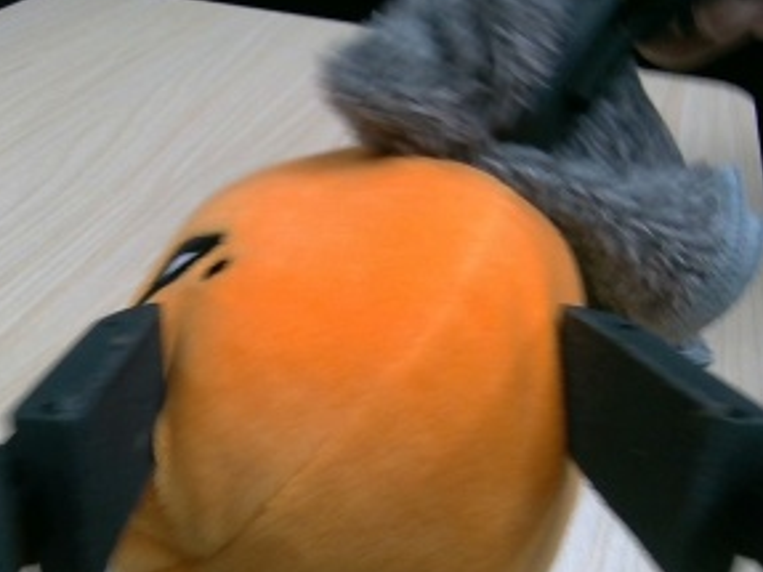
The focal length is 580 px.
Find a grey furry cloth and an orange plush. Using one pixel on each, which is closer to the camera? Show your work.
Grey furry cloth: at (434, 81), depth: about 12.5 cm
Orange plush: at (357, 498), depth: about 7.8 cm
Depths: 7.8 < 12.5
Answer: orange plush
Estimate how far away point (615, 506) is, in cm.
8.2
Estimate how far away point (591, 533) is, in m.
0.177
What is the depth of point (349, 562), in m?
0.079
